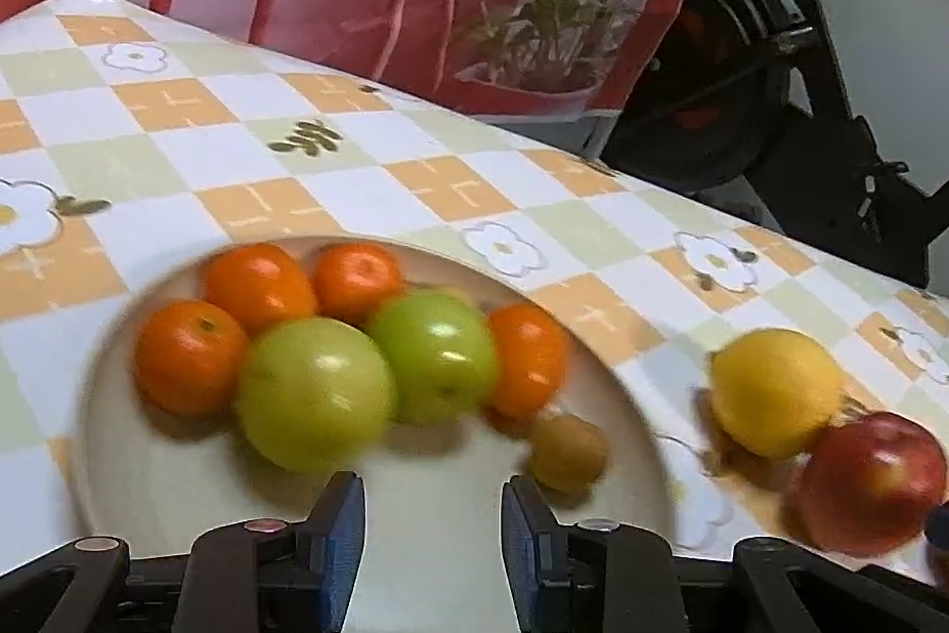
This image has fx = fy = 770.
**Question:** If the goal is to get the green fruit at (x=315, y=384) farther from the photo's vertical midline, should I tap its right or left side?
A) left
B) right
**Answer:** B

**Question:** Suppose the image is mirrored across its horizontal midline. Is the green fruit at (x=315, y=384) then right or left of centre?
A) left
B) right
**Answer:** A

